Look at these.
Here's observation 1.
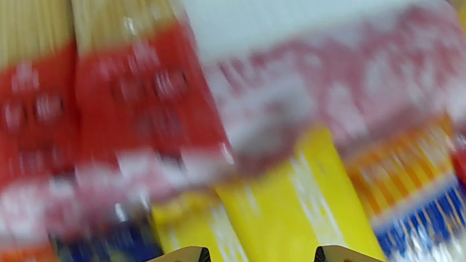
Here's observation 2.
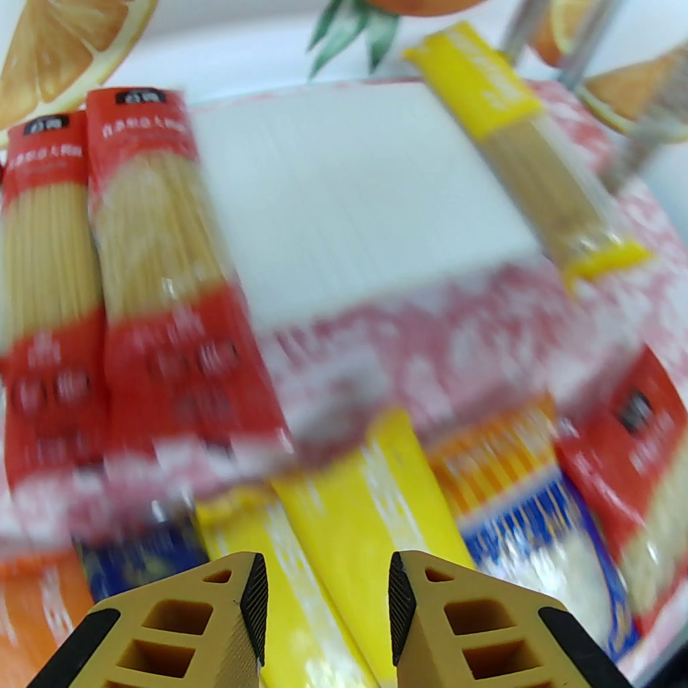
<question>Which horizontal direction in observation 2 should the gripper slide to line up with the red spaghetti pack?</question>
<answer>left</answer>
